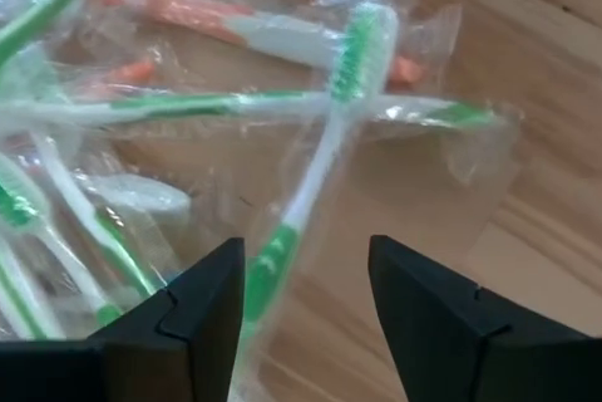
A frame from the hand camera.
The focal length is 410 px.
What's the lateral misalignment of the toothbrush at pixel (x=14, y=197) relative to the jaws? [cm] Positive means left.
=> 9.5
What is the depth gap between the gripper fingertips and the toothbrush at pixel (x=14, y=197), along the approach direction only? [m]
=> 0.024
